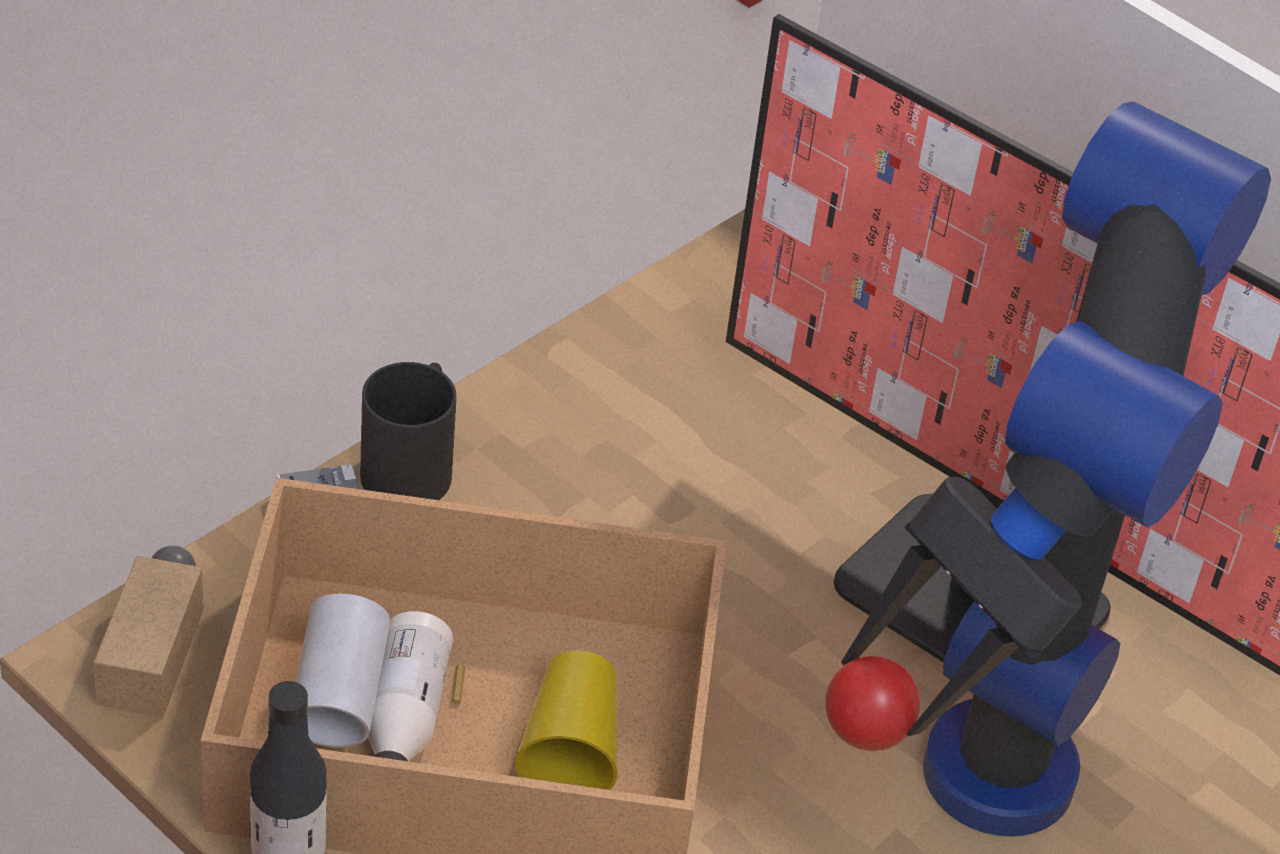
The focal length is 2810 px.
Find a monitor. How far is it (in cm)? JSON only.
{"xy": [950, 316], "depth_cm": 242.3}
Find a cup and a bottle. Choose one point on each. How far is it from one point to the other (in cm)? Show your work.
Cup: pixel (573, 724), depth: about 234.5 cm
Bottle: pixel (410, 685), depth: about 239.3 cm
Offset across the image: about 14.3 cm
Depth offset = 239.3 - 234.5 = 4.8 cm
Distance = sqrt(offset across the image^2 + depth offset^2) = sqrt(14.3^2 + 4.8^2) = 15.1 cm
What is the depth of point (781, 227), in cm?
250.1
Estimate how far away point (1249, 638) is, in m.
2.395
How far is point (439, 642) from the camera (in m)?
2.441
